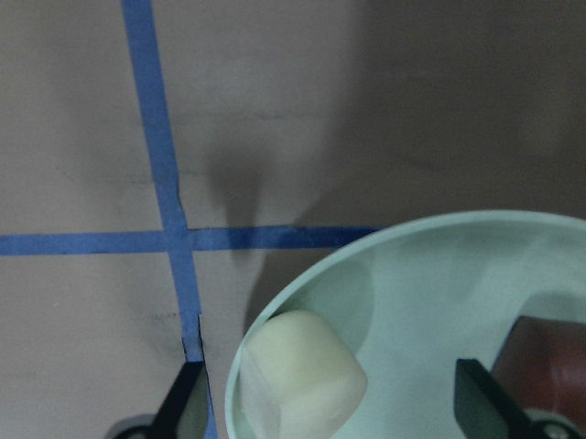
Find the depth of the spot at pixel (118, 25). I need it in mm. 139
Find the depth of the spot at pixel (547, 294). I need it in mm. 174
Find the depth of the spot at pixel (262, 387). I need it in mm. 147
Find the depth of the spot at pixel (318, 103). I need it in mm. 148
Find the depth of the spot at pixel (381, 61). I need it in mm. 142
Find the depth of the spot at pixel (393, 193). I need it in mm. 161
